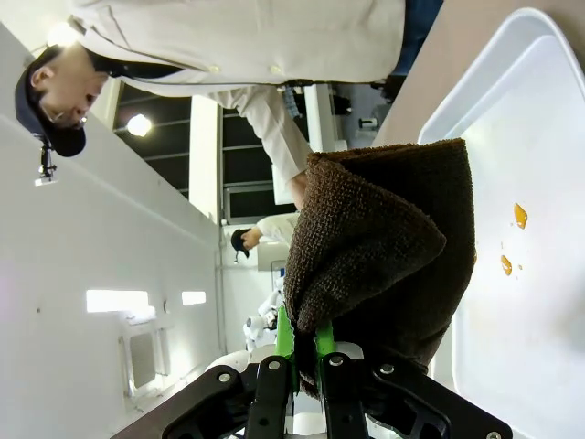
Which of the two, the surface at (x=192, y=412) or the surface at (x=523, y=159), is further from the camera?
the surface at (x=523, y=159)
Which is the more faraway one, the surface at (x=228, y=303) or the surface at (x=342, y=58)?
the surface at (x=228, y=303)
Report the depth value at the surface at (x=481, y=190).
12.2 in
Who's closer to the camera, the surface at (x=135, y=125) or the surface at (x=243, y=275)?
the surface at (x=135, y=125)
